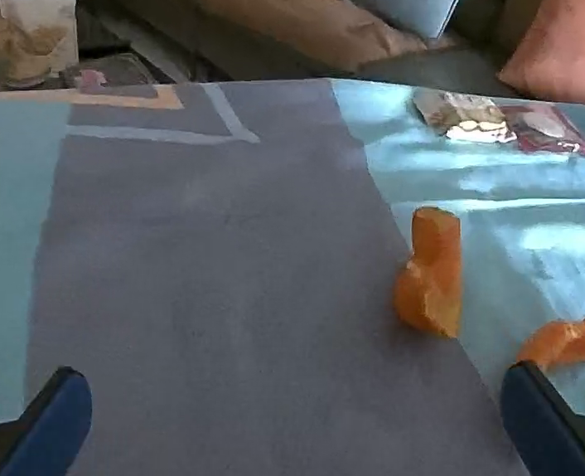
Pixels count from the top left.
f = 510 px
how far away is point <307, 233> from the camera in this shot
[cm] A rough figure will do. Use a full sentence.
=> The range from the camera to point <307, 233> is 23 centimeters.
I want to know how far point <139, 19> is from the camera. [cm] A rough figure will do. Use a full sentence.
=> Point <139, 19> is at a depth of 192 centimeters.
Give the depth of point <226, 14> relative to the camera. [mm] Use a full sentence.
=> Point <226, 14> appears at a camera distance of 1491 millimeters.
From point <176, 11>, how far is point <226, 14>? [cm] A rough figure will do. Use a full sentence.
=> Point <176, 11> and point <226, 14> sit about 31 centimeters from each other.
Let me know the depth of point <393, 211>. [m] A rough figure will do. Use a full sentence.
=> Relative to the camera, point <393, 211> sits at a depth of 0.26 meters.
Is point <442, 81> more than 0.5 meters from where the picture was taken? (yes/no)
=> yes
